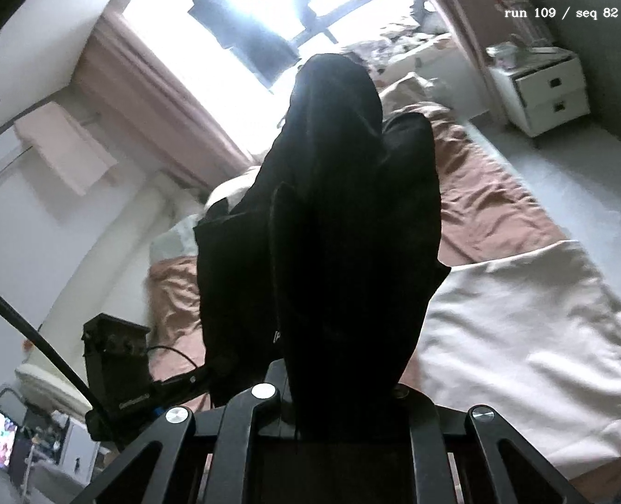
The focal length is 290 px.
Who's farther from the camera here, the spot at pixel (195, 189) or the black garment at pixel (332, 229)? the spot at pixel (195, 189)
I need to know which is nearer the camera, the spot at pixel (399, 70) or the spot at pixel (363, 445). the spot at pixel (363, 445)
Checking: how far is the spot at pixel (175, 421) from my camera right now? 6.8 cm
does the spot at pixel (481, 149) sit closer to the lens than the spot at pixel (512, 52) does yep
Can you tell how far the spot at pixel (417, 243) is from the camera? 7.8 cm
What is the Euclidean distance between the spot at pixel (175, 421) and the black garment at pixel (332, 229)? 7.5 cm
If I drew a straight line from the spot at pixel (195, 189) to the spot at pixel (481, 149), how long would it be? 177.7 cm
